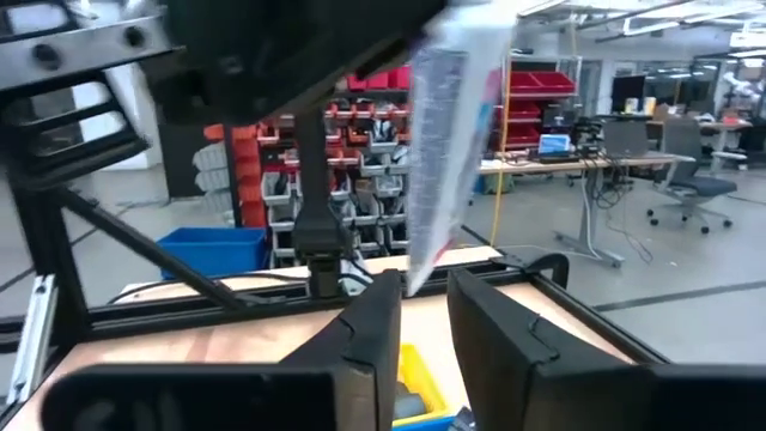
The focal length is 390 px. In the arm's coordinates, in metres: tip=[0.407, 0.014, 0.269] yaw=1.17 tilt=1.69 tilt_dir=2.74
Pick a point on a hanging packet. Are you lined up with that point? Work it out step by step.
Hanging packet: at (453, 132)
Where the gripper would land, going straight down: (422, 283)
Offset right in the picture: about 0.009 m
Offset up in the picture: about 0.000 m
Picture right, in the arm's axes = (cos(yaw), sin(yaw)) = (cos(1.17), sin(1.17)) = (0.390, 0.921)
Picture up, in the arm's axes = (-sin(yaw), cos(yaw)) = (-0.921, 0.390)
Move = offset right * picture right + offset up * picture up = 0.009 * (0.390, 0.921) + 0.000 * (-0.921, 0.390) = (0.004, 0.008) m
New position = tip + move = (0.407, 0.014) + (0.004, 0.008) = (0.411, 0.022) m
Distance to move = sqrt(0.004^2 + 0.008^2) = 0.009 m
Lined up (within 0.02 m)? 0.009 < 0.02, so yes
